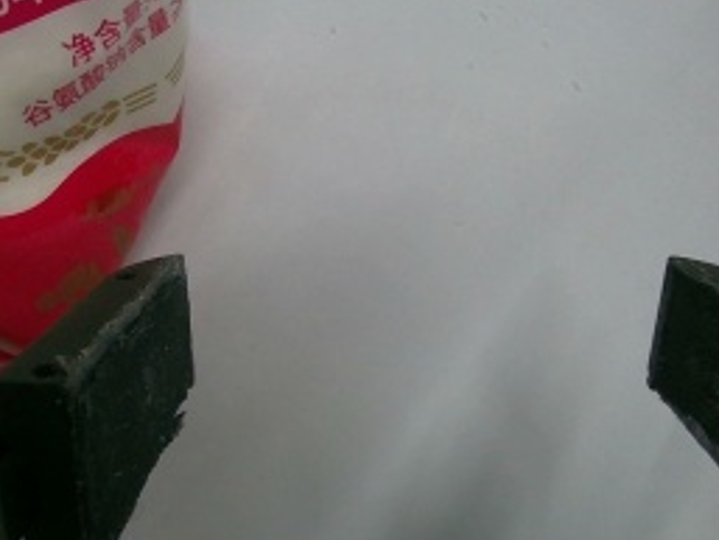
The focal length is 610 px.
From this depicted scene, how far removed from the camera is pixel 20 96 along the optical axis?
0.094 m

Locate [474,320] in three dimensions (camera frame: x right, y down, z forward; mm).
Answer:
(29, 12, 152)

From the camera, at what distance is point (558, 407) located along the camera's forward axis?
14.1cm

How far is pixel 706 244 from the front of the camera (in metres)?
0.169

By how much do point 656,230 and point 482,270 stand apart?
0.054 metres

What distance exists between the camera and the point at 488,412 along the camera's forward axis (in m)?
0.139

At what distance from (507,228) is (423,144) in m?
0.038

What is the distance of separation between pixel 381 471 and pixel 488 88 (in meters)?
0.131

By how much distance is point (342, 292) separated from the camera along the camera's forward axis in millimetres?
154

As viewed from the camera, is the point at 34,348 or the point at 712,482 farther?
the point at 712,482

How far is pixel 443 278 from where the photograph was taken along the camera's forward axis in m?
0.158

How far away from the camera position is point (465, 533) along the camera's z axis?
125mm

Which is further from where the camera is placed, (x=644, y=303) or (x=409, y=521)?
(x=644, y=303)

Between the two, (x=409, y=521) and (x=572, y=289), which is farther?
(x=572, y=289)

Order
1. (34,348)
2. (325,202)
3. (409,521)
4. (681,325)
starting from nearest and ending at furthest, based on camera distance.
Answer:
1. (34,348)
2. (681,325)
3. (409,521)
4. (325,202)

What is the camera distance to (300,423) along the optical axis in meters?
0.135

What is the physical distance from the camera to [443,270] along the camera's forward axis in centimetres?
15.9

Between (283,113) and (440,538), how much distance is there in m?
0.127

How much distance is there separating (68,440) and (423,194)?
125 millimetres

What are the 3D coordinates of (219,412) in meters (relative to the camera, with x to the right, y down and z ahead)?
(-0.031, 0.031, 0.135)

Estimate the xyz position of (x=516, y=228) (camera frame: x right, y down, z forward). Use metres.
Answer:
(0.044, -0.012, 0.168)

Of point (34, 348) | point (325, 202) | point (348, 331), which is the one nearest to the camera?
point (34, 348)

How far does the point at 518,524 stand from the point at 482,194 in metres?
0.089
